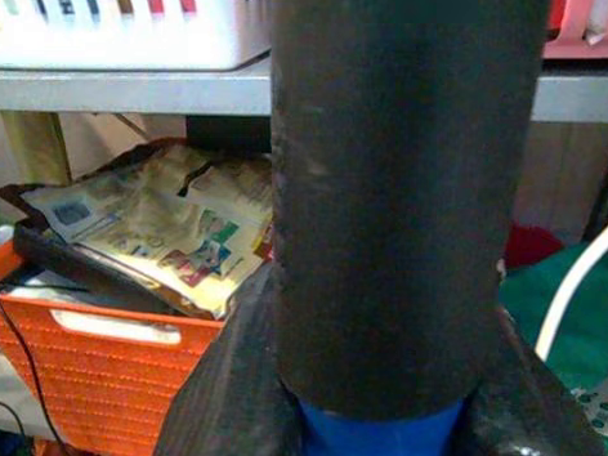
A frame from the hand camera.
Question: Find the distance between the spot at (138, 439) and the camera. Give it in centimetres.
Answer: About 47.7 centimetres from the camera.

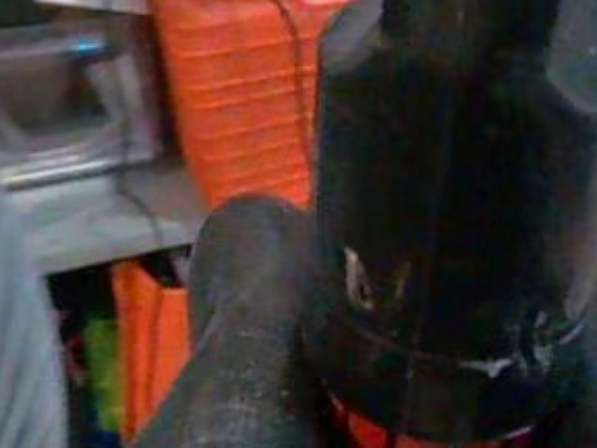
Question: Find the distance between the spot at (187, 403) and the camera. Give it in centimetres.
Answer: About 6.4 centimetres from the camera.

